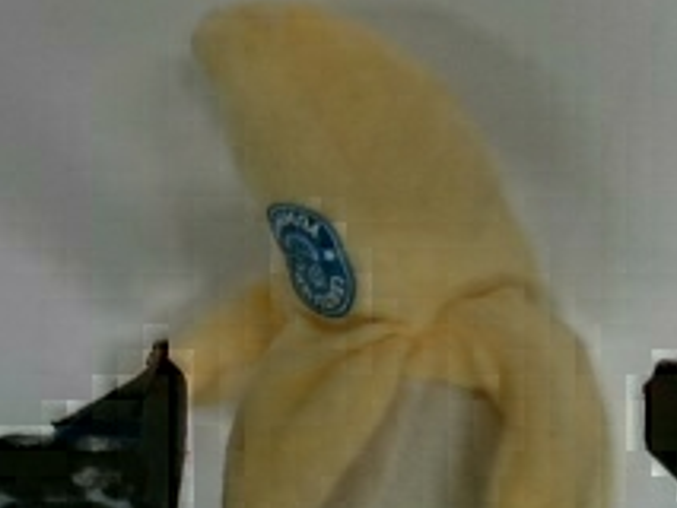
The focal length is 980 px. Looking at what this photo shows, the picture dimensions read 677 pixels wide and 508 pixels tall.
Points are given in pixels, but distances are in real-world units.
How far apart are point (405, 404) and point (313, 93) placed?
2.32 inches

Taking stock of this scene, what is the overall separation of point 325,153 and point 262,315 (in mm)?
36

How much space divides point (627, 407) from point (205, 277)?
88mm

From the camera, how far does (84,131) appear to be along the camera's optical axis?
18.9 cm

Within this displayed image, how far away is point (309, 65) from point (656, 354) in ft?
0.295

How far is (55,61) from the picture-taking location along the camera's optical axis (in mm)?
186

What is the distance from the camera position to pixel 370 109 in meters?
0.179

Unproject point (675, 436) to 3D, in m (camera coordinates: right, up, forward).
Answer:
(0.052, -0.028, 0.162)

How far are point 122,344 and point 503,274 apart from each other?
76 mm

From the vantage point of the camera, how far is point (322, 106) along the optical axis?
0.583ft

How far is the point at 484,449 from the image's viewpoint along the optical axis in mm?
185

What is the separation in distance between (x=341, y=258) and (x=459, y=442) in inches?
1.57

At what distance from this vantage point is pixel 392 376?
18.0cm

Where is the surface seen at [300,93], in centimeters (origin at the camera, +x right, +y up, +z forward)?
(-0.7, 2.9, 17.7)

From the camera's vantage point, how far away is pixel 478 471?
0.186 meters

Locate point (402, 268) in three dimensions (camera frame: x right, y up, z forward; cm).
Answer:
(1.1, -0.3, 18.1)

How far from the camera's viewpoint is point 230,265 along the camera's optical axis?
20.0 centimetres

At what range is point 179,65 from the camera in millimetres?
193
